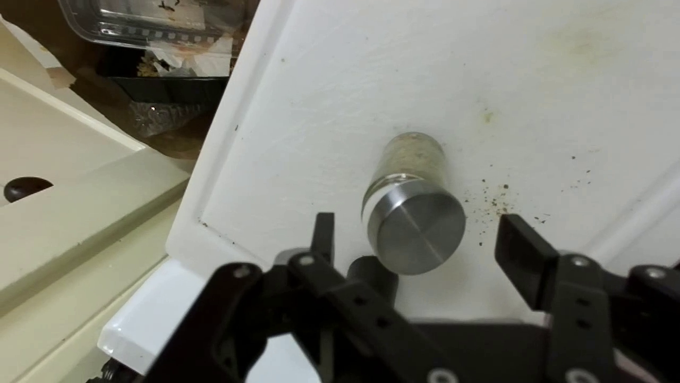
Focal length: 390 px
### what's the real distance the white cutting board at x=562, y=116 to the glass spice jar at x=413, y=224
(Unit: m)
0.131

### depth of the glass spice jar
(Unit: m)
0.171

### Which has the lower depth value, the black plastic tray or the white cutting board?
white cutting board

